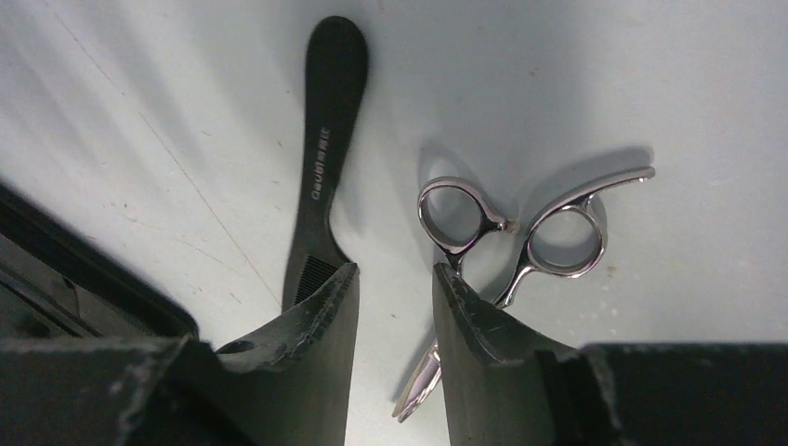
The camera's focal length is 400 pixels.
Q: Is the scissors at a distance of less than 10 centimeters from the tips of the gripper fingers?
A: No
B: Yes
A: B
Q: Under 3.1 centimeters from my fingertips to the black comb?
A: No
B: Yes
A: A
